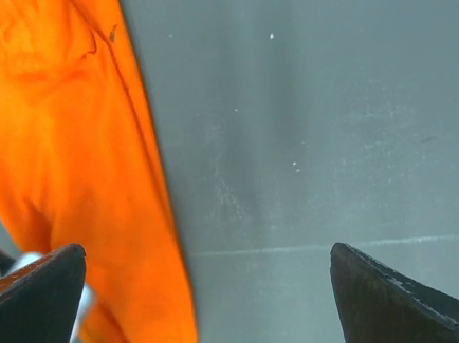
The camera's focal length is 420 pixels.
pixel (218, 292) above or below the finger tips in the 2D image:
below
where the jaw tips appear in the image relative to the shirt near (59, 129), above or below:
below
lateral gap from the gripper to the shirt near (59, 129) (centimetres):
left 10.7
